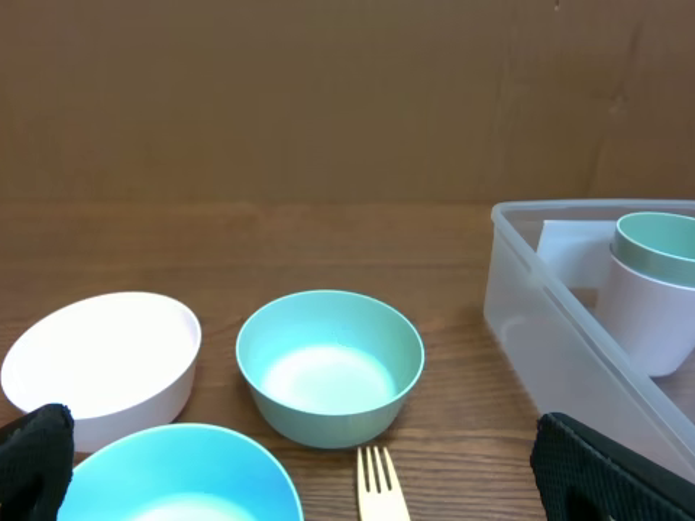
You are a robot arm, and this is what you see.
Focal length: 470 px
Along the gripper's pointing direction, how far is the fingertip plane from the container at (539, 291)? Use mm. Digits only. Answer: 185
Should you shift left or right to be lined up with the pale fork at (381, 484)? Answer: right
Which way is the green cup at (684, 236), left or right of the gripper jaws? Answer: right
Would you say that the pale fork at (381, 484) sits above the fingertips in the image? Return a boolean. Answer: False
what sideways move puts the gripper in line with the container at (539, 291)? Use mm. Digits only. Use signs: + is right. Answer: +145
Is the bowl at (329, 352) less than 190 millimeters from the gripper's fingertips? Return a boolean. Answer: False
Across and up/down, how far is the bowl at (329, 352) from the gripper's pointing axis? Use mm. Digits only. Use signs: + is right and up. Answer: (+17, -144)
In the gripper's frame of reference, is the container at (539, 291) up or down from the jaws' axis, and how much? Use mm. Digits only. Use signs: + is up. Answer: -73
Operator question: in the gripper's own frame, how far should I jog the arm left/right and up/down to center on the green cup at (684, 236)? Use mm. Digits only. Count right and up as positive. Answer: (+262, -54)
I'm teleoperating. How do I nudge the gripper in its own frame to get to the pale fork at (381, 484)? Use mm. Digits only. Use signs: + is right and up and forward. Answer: (+42, -155, +111)
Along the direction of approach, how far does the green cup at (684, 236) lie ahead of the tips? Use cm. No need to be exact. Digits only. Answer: 23
